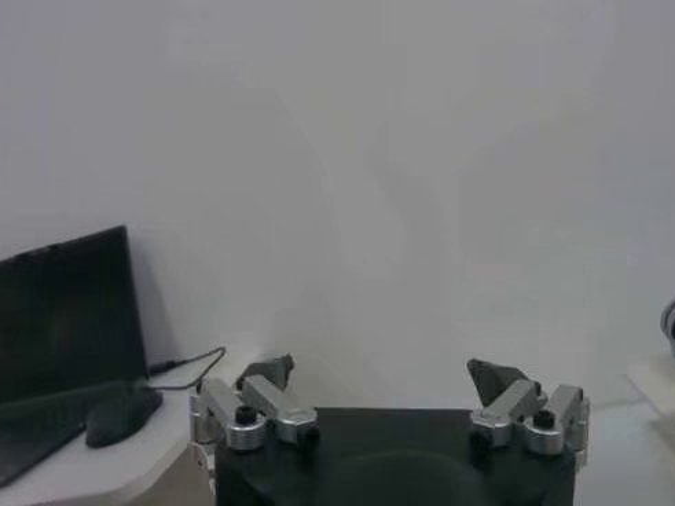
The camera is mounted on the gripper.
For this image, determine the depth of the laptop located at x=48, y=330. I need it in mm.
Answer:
808 mm
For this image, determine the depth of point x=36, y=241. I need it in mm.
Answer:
848 mm
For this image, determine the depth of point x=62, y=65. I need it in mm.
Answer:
777 mm
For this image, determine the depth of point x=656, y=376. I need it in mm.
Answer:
361 mm
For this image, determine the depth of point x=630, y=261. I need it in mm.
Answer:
611 mm
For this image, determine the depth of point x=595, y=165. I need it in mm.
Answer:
604 mm
